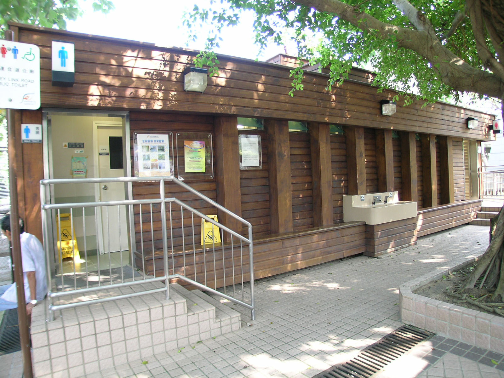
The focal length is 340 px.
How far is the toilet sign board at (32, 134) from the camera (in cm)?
398.0
